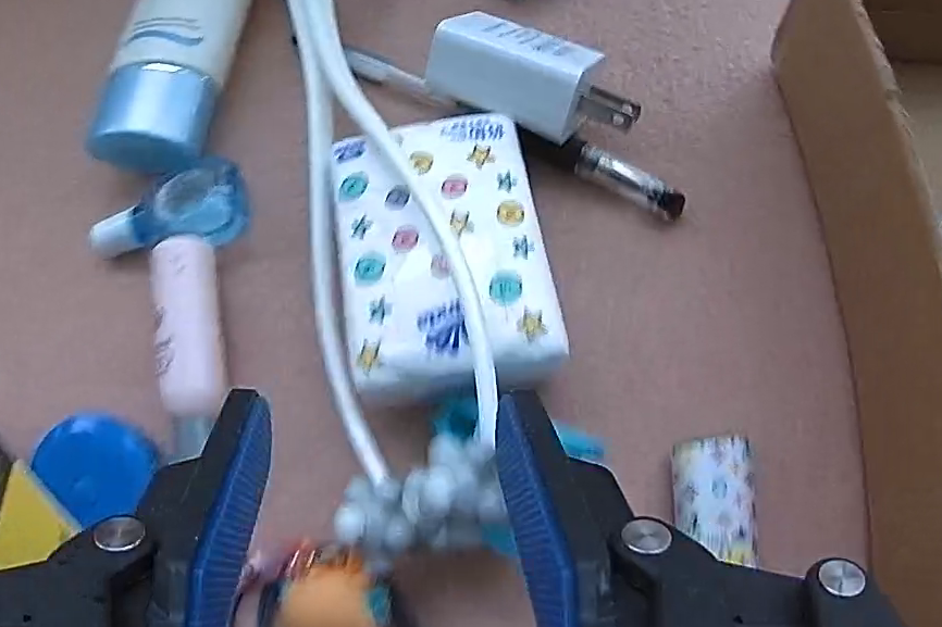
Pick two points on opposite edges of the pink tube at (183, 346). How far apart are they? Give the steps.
Actual size ≈ 2.0 cm
Endpoints: (153, 349), (225, 343)
Size in pixels = √((225 − 153)² + (349 − 343)²) = 72 px
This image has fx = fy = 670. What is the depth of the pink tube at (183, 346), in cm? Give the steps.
Depth = focal length × actual size / size in pixels = 670 × 2.0 / 72 = 18.6 cm
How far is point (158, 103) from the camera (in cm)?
20.2
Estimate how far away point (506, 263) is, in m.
0.157
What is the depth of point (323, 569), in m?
0.152
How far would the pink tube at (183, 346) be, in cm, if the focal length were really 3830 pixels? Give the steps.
Depth = focal length × actual size / size in pixels = 3830 × 2.0 / 72 = 106.4 cm
